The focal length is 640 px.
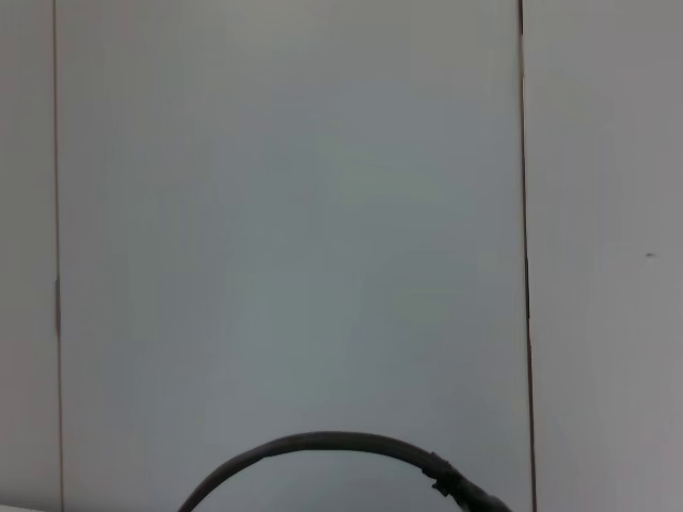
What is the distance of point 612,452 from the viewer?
1.401 feet

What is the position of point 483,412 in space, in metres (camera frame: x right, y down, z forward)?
(0.095, 0.109, 0.454)

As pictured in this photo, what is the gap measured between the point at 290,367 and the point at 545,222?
0.22m

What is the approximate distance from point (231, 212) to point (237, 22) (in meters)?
0.15

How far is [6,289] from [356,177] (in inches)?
14.03

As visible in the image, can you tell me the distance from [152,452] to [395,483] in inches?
8.40

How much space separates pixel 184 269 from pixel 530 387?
288mm

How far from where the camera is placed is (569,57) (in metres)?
0.43

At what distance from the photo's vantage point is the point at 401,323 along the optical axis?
47.4cm

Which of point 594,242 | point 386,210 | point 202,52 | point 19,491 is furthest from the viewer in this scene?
point 19,491

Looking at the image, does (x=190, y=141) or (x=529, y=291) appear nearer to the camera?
(x=529, y=291)

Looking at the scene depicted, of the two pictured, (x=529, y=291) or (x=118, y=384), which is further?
(x=118, y=384)

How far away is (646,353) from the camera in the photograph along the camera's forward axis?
0.42m

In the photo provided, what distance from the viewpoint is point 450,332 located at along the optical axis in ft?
1.51

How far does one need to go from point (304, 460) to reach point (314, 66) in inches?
11.94

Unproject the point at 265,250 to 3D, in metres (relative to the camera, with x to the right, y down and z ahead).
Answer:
(-0.066, -0.006, 0.511)

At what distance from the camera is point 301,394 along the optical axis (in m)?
0.50

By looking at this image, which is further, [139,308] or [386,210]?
[139,308]

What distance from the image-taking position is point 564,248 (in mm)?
434

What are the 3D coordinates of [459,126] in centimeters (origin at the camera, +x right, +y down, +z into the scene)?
(7.8, -9.3, 45.7)

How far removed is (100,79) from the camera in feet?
1.85

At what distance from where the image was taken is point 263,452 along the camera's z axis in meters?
0.52

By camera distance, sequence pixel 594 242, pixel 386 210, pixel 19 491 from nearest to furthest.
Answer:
pixel 594 242
pixel 386 210
pixel 19 491
